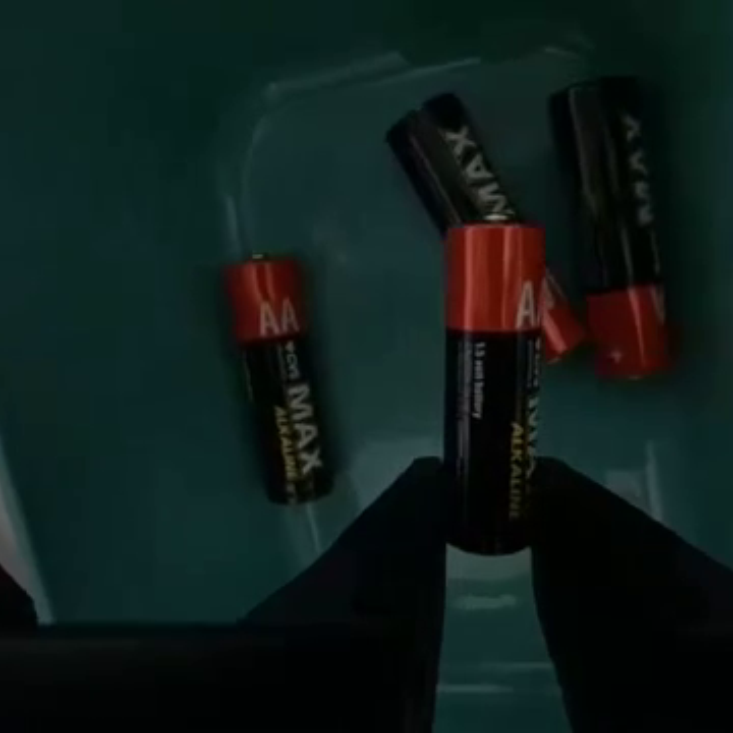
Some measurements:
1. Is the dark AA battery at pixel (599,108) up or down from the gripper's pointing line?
Up
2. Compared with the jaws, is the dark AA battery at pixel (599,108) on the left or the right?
Right
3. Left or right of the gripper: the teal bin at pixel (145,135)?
Left
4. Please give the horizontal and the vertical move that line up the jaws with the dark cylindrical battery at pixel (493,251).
0.0 cm right, 4.0 cm up
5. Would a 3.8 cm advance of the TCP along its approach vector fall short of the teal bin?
Nope
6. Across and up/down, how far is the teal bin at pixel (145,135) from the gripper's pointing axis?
5.8 cm left, 5.5 cm up
